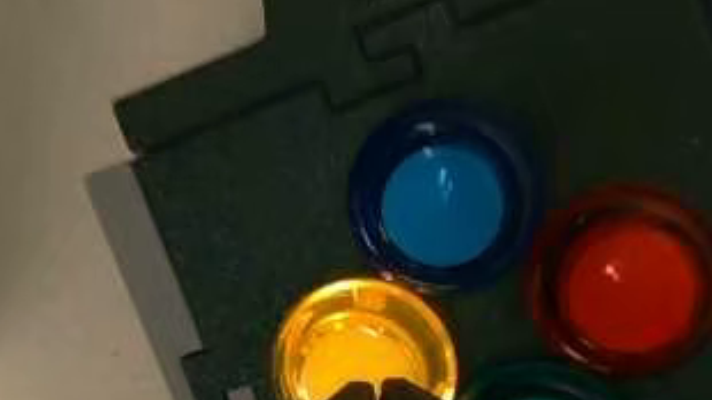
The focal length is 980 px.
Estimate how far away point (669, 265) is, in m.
0.16
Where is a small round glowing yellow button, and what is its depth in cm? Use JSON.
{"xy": [364, 345], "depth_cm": 17.5}
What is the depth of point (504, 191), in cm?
16.4
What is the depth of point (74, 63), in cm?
27.4
